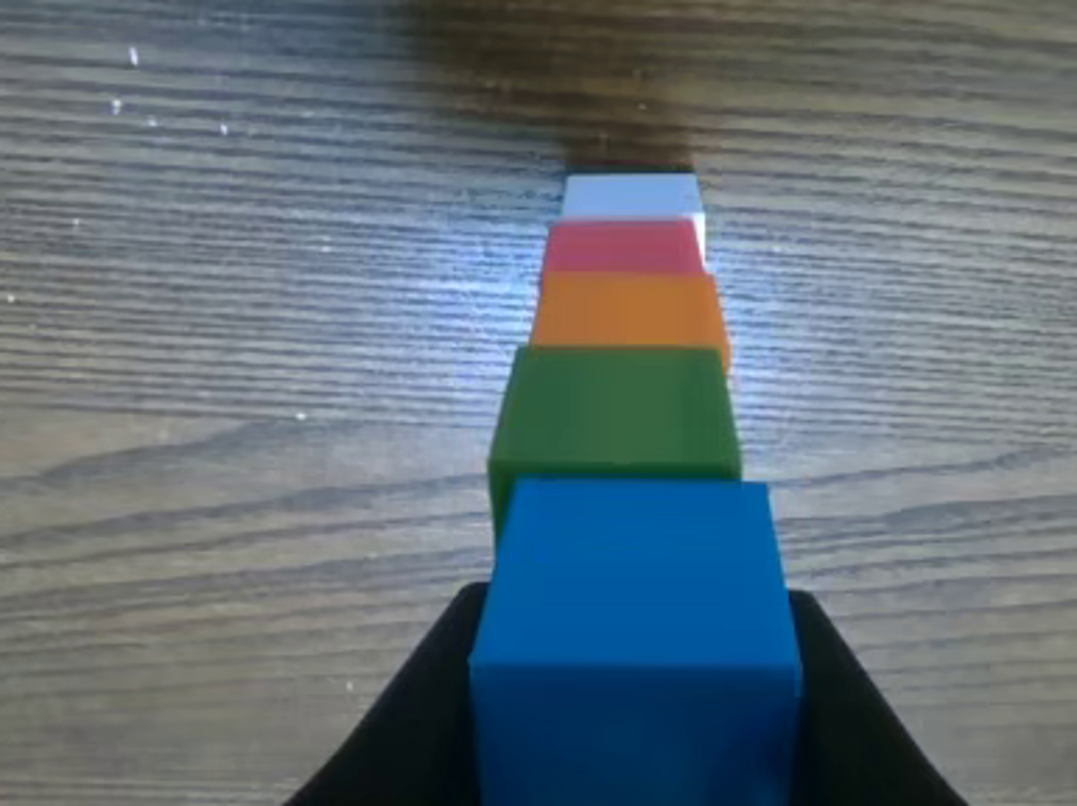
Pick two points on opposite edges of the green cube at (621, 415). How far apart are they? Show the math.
Actual size ≈ 2.9 cm
Edges: (493, 446), (728, 391)
Size in the image = √((728 - 493)² + (446 - 391)²) = 241 px
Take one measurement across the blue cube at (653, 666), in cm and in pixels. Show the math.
Actual size ≈ 2.7 cm
Edges: (471, 666), (798, 666)
Size in the image = 798 - 471 = 327 px
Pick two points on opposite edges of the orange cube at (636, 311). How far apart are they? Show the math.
Actual size ≈ 2.6 cm
Edges: (540, 299), (723, 323)
Size in the image = √((723 - 540)² + (323 - 299)²) = 185 px
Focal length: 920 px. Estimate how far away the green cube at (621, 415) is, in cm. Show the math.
Depth = focal length × actual size / size in the image = 920 × 2.9 / 241 = 11.1 cm
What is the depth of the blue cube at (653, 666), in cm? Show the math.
Depth = focal length × actual size / size in the image = 920 × 2.7 / 327 = 7.6 cm
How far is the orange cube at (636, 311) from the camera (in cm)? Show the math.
Depth = focal length × actual size / size in the image = 920 × 2.6 / 185 = 12.9 cm
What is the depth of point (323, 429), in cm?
20.9
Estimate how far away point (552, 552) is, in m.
0.088
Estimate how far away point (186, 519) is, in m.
0.219
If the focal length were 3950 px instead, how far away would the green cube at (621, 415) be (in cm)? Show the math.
Depth = focal length × actual size / size in the image = 3950 × 2.9 / 241 = 47.5 cm
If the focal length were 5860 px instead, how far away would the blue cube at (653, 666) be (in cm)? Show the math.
Depth = focal length × actual size / size in the image = 5860 × 2.7 / 327 = 48.4 cm
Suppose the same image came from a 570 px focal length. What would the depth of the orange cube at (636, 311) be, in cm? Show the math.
Depth = focal length × actual size / size in the image = 570 × 2.6 / 185 = 8.0 cm
